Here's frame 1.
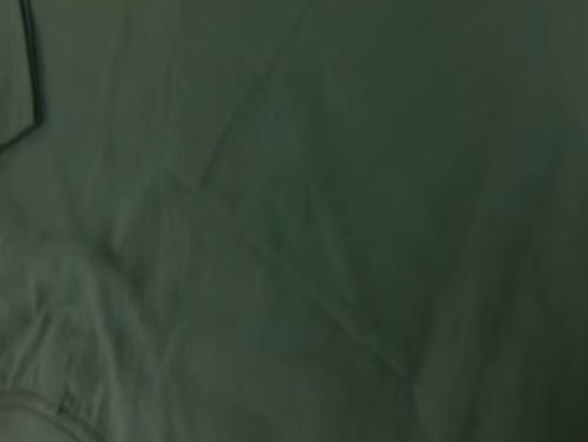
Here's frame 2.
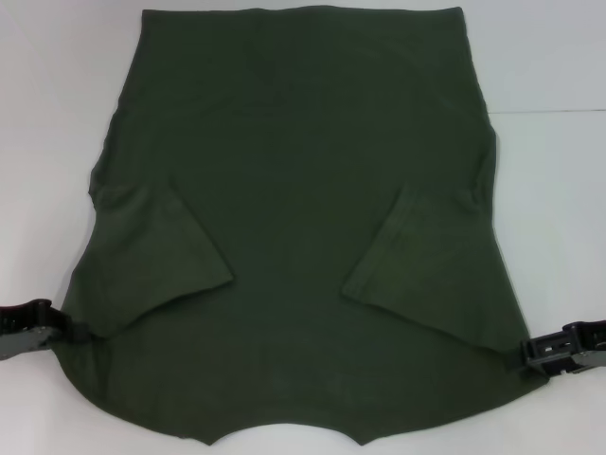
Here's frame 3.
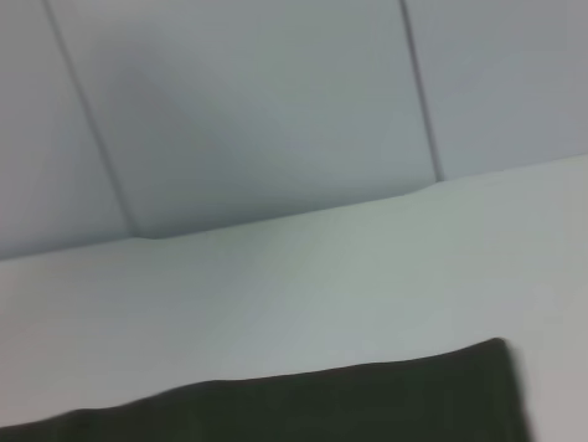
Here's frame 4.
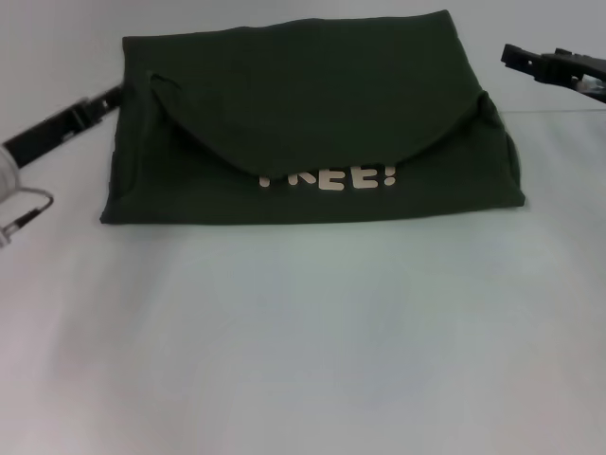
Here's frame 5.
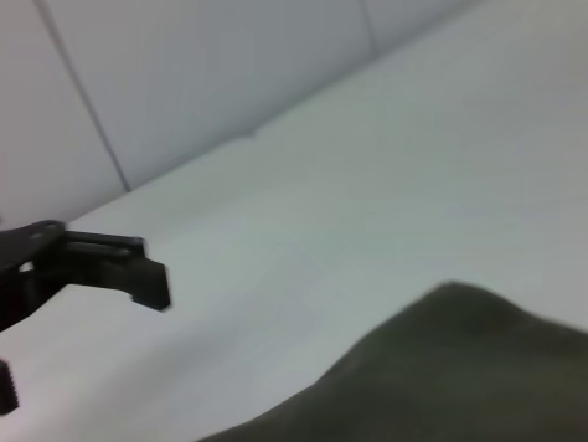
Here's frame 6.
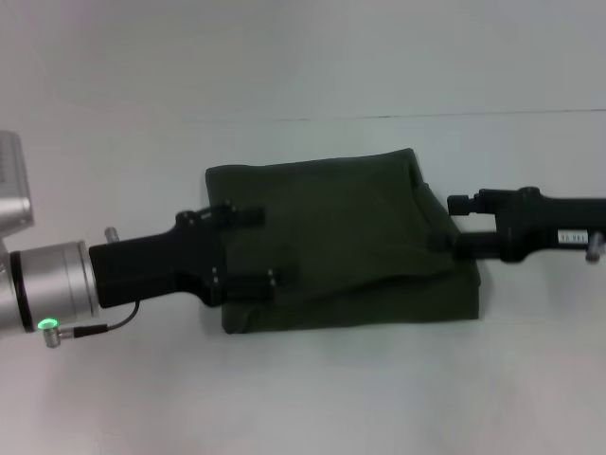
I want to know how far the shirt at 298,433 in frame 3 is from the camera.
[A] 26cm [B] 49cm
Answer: [B]
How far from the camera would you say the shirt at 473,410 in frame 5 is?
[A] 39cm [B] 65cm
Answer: [A]
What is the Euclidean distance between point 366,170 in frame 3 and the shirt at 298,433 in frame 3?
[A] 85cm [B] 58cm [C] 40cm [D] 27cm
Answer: [C]
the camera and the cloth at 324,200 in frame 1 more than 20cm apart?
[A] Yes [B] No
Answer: [A]
